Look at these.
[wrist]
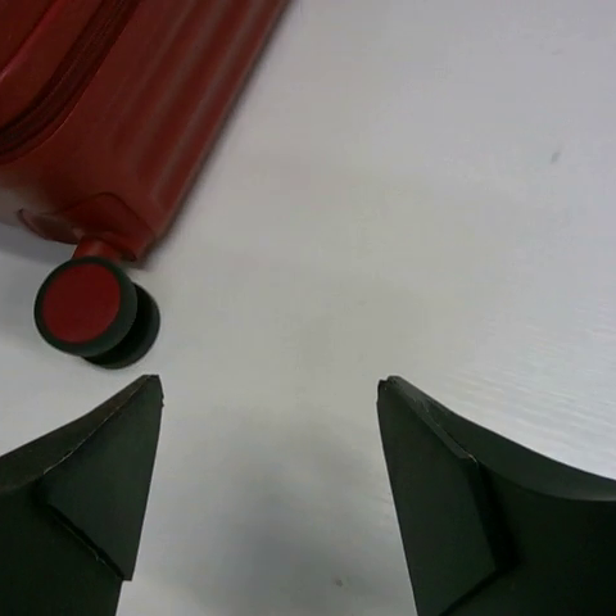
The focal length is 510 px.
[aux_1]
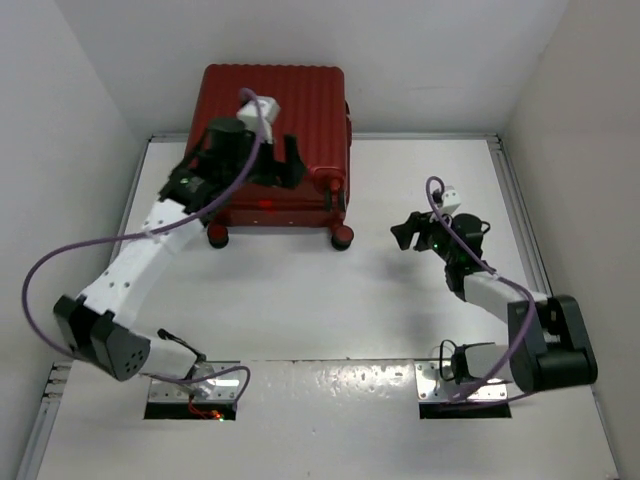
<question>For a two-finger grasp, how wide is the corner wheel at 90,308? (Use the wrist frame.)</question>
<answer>The span of the corner wheel at 90,308 from edge to edge is 2.7 inches.</answer>
